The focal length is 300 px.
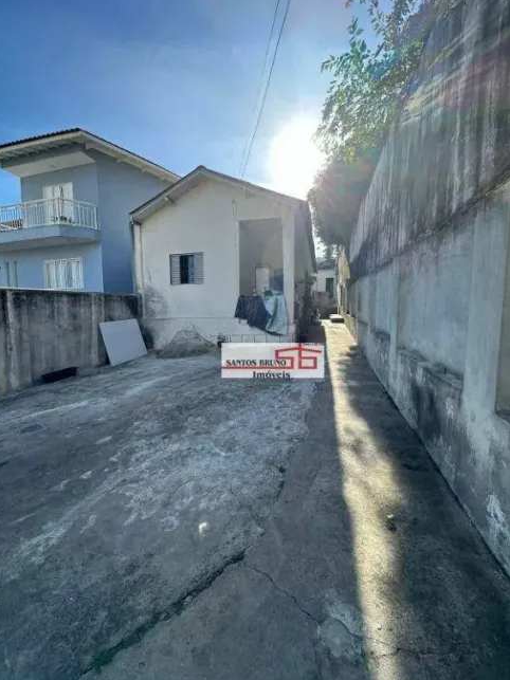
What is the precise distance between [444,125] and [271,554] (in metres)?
3.93

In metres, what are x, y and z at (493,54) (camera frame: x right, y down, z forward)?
(1.60, -1.92, 2.01)

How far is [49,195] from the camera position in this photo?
476 inches

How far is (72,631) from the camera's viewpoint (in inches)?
56.1

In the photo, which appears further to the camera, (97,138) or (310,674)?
(97,138)

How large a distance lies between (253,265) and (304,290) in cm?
407

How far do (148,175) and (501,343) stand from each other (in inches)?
574

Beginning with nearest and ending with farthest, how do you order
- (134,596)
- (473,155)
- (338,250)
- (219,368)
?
(134,596)
(473,155)
(219,368)
(338,250)

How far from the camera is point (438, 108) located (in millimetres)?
3029

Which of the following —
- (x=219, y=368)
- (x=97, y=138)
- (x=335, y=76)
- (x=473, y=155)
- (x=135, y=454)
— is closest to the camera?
(x=473, y=155)

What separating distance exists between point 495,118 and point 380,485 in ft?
9.23

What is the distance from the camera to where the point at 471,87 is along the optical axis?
2316mm

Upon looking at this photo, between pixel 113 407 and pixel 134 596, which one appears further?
pixel 113 407

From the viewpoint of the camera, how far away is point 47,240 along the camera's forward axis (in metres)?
11.3

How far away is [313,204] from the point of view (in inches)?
574

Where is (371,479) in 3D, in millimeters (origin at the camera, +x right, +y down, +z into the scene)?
(1054, 1259, 2679)

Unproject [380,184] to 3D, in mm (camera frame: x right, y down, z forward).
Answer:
(2725, -3380, 6483)

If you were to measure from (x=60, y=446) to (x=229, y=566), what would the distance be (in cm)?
268

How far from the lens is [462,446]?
7.31 ft

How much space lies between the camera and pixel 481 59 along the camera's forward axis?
2.17 meters

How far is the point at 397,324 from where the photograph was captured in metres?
4.41

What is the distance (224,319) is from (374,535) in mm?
7920

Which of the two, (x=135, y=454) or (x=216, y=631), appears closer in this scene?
(x=216, y=631)
